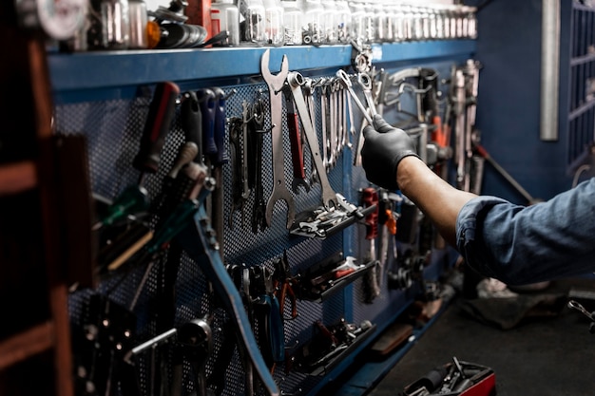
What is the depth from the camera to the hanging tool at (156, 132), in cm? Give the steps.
Edges: (170, 81), (143, 172)
Actual span across the view ≈ 21.0 cm
Span in pixels = √((170 - 143)² + (172 - 81)²) = 95 px
Focal length ≈ 760 px
Depth = focal length · actual span / span in pixels = 760 · 21.0 / 95 = 168.0 cm
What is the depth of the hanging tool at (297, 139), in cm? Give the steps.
Edges: (287, 87), (297, 193)
Actual span across the view ≈ 33.2 cm
Span in pixels = √((297 - 287)² + (193 - 87)²) = 106 px
Depth = focal length · actual span / span in pixels = 760 · 33.2 / 106 = 238.0 cm
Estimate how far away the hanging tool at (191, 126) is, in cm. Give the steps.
Edges: (190, 91), (196, 161)
Actual span across the view ≈ 17.1 cm
Span in pixels = √((196 - 190)² + (161 - 91)²) = 70 px
Depth = focal length · actual span / span in pixels = 760 · 17.1 / 70 = 185.7 cm
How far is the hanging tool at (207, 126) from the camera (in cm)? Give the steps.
Edges: (205, 88), (212, 155)
Actual span across the view ≈ 16.6 cm
Span in pixels = √((212 - 205)² + (155 - 88)²) = 67 px
Depth = focal length · actual span / span in pixels = 760 · 16.6 / 67 = 188.3 cm
